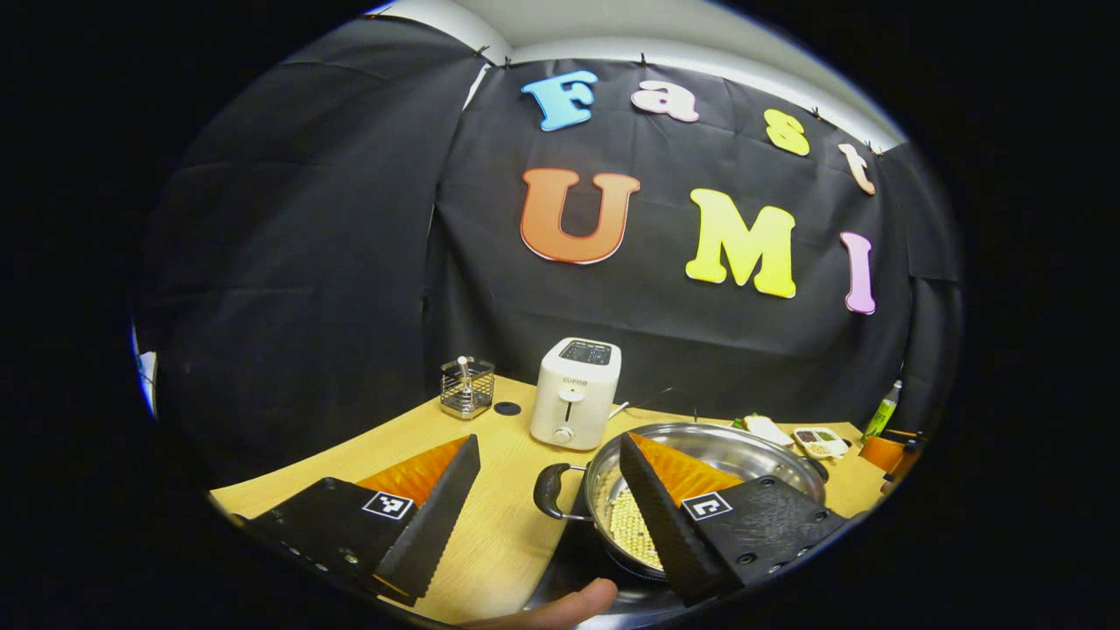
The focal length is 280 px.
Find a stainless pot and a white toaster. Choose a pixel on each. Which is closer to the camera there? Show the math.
Stainless pot: at (724, 447), depth ≈ 28.8 cm
White toaster: at (581, 364), depth ≈ 37.7 cm
Comparison: 28.8 < 37.7
Closer: stainless pot
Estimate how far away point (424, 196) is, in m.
0.616
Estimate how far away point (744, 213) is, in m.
0.588
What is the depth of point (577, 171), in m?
0.643
